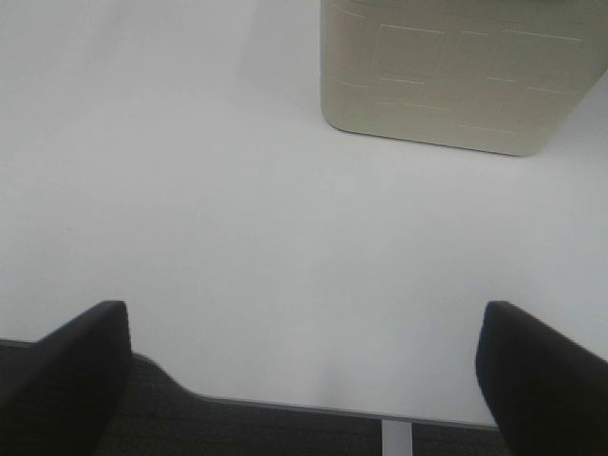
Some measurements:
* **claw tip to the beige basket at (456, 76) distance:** 24.3 cm
